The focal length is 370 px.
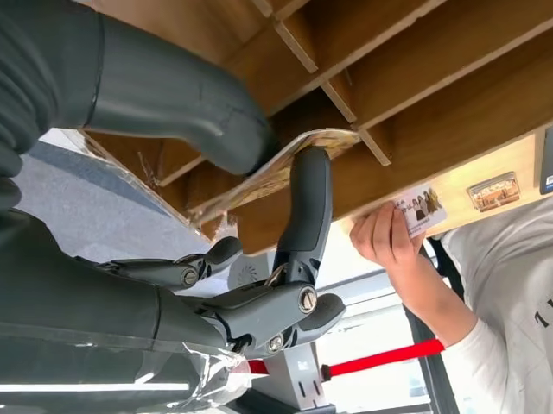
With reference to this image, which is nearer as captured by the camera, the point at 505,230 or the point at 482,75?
the point at 482,75

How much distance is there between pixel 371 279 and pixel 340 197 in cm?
355.2

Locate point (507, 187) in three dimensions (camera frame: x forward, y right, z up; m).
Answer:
(0.491, 0.307, 0.026)

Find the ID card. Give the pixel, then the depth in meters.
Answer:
[422,210], 0.461 meters

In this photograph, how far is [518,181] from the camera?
0.490m

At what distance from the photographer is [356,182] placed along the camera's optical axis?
17.9 centimetres

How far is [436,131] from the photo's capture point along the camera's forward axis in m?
0.161

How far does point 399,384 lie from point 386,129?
388.9 cm

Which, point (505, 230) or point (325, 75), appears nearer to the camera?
point (325, 75)

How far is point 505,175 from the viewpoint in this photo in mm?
472

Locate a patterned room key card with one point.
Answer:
(284, 165)

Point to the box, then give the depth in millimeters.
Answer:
(395,78), 152 millimeters

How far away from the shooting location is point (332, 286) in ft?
12.034

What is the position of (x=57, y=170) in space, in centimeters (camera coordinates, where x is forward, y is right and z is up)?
(154.6, -91.4, 15.3)

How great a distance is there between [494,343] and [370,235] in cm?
44.7

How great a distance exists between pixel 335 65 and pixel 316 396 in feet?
4.364

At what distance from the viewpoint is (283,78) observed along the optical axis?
164 mm

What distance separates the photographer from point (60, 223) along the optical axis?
6.259ft

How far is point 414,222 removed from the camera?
475 millimetres

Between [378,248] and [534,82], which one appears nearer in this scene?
[534,82]
